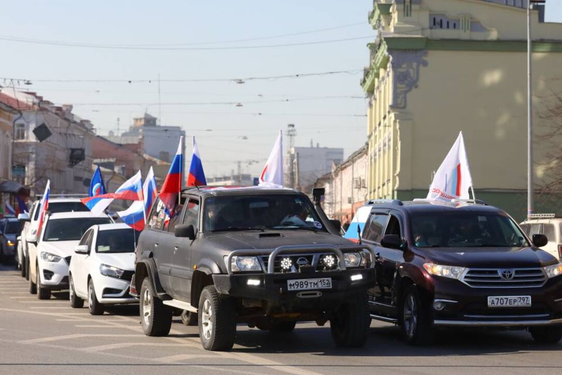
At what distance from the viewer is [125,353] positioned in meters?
12.0

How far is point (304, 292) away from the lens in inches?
454

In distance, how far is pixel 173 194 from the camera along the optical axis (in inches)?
570

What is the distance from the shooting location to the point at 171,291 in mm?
13451

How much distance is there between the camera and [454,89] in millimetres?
54684

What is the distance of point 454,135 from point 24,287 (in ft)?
106

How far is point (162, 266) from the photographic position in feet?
45.1

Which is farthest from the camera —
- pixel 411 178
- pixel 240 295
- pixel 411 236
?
pixel 411 178

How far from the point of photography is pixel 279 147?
74.5ft

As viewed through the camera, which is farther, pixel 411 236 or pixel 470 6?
pixel 470 6

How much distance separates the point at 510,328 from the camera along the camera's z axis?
1233 cm

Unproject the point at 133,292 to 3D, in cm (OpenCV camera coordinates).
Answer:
(-209, 149, 1526)

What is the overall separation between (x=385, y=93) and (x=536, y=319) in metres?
47.7

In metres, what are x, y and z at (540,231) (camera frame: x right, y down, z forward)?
(6.82, 1.16, 28.35)

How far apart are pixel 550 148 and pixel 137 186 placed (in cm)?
3514

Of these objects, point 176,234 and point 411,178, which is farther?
point 411,178

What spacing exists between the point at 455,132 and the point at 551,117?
6553 millimetres

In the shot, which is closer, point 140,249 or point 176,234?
point 176,234

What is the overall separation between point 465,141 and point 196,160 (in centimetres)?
3954

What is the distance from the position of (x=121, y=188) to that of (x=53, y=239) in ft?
6.67

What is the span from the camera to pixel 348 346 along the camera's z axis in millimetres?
12507

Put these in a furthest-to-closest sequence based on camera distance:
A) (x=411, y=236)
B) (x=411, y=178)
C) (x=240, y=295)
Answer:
(x=411, y=178) → (x=411, y=236) → (x=240, y=295)

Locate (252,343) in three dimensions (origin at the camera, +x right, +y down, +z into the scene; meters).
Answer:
(-0.35, 1.91, 13.16)
